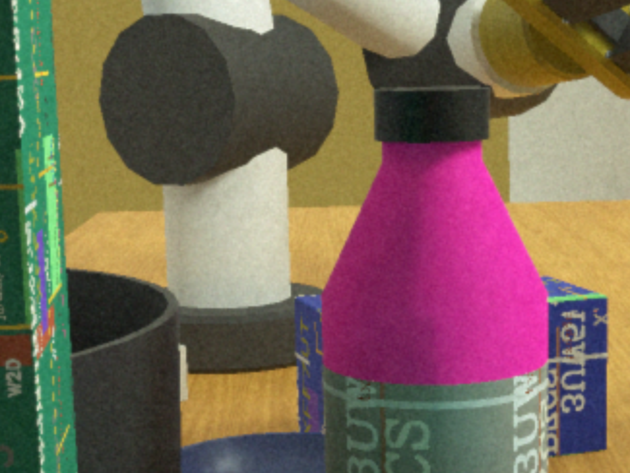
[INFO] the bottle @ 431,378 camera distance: 341 mm
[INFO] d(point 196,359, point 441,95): 496 mm
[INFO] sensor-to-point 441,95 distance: 347 mm
